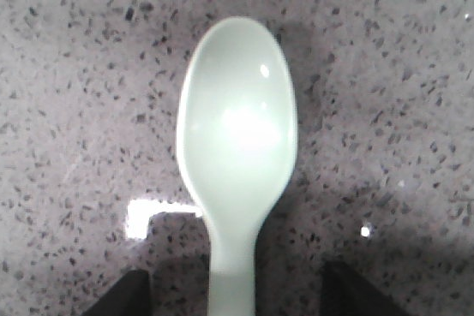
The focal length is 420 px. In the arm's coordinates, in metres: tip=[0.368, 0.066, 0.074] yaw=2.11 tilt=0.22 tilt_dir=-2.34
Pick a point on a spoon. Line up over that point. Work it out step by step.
Spoon: pixel (237, 123)
Going straight down, the gripper lands at: (235, 293)
Error right in the picture: about 0.000 m
Error up in the picture: about 0.048 m
Picture right, in the arm's axes = (cos(yaw), sin(yaw)) = (cos(2.11), sin(2.11)) = (-0.513, 0.858)
Picture up, in the arm's axes = (-sin(yaw), cos(yaw)) = (-0.858, -0.513)
Move = error right * picture right + error up * picture up = 0.000 * (-0.513, 0.858) + 0.048 * (-0.858, -0.513) = (-0.041, -0.025) m
Target = tip + move = (0.368, 0.066) + (-0.041, -0.025) = (0.327, 0.041) m
Length of the move = sqrt((-0.041)^2 + (-0.025)^2) = 0.048 m
Already lined up (within 0.02 m)? 0.048 >= 0.02, so no
